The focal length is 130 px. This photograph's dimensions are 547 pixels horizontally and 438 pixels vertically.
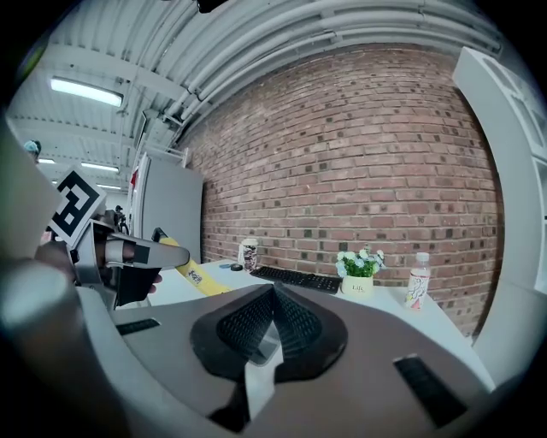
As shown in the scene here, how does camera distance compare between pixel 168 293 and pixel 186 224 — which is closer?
pixel 168 293

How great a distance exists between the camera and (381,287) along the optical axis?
415 millimetres

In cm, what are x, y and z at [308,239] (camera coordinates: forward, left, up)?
(64.0, -16.8, -9.5)

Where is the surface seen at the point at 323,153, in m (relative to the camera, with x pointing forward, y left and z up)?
(0.609, -0.253, 0.349)

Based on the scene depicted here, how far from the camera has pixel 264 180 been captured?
79.2cm

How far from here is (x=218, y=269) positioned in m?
0.698

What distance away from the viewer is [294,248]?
2.211 ft

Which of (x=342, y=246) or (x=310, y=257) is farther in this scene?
(x=310, y=257)

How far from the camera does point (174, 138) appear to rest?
5.231 ft

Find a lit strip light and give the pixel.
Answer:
[85, 91]

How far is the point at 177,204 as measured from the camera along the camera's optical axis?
86.7cm

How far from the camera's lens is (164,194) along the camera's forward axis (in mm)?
775

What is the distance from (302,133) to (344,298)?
0.843 meters

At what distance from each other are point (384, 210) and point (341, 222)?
0.660 ft

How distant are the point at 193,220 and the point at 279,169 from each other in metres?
0.816

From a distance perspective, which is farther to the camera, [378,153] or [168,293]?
[378,153]

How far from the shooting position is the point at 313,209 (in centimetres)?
63.2

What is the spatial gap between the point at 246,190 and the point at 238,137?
0.509 meters
